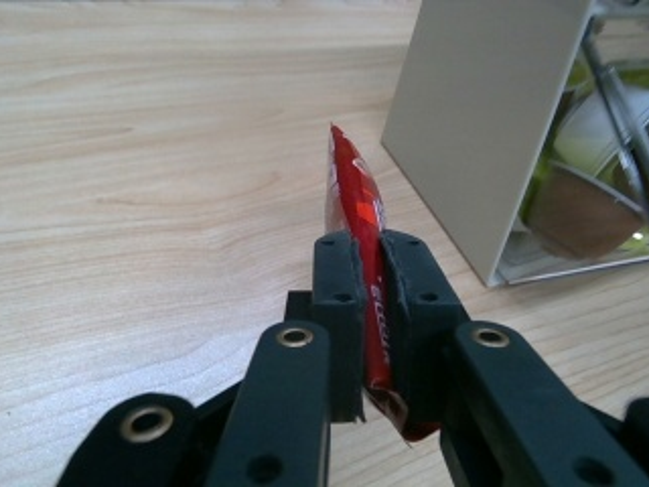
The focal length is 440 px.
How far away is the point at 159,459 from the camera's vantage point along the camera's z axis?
50 millimetres

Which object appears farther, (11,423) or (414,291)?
(11,423)

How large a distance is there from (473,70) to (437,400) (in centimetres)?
17.8

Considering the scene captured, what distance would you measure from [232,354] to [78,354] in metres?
0.062

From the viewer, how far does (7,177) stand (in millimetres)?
227

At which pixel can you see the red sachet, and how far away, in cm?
(359,214), 11.7 cm

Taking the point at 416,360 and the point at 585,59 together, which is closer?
the point at 416,360

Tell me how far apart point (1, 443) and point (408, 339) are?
16.0 centimetres

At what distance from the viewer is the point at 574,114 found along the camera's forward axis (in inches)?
7.26

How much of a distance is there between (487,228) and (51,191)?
0.740 feet

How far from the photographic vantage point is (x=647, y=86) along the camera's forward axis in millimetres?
211

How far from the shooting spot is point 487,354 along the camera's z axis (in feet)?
0.210

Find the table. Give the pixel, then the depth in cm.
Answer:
(96,183), 23.5 cm

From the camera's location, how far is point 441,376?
7.6cm

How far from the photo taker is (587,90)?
0.178 m

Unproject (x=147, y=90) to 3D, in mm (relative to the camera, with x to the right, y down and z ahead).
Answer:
(-119, -103, 294)

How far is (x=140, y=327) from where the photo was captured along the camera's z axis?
0.189 meters

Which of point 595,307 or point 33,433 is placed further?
point 595,307

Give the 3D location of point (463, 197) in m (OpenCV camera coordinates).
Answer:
(0.074, -0.024, 0.235)
